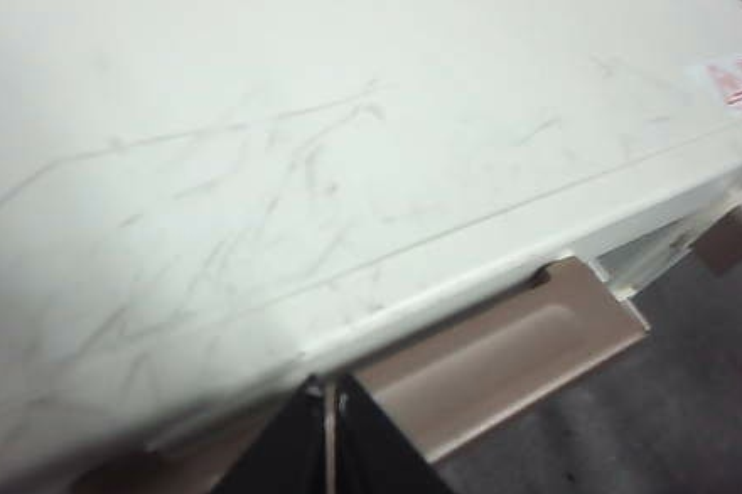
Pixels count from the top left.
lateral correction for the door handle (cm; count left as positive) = -3.9
